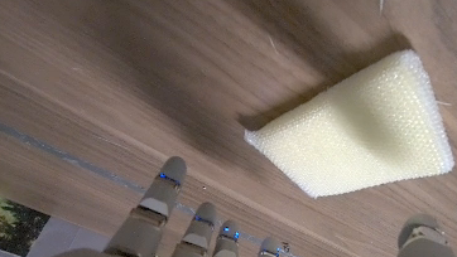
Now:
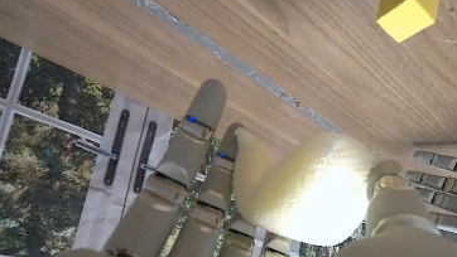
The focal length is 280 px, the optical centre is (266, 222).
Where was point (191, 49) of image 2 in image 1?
out of view
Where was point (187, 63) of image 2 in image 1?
out of view
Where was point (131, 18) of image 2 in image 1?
out of view
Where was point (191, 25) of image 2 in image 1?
out of view
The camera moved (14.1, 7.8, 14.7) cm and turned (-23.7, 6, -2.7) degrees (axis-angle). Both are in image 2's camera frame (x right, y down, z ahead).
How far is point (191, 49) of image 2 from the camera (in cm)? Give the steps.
Match in image 1: out of view, so can't triangulate
Depth by eye ≈ 30.4 cm
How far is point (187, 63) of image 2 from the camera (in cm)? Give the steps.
Match in image 1: out of view, so can't triangulate
Depth by eye ≈ 33.4 cm
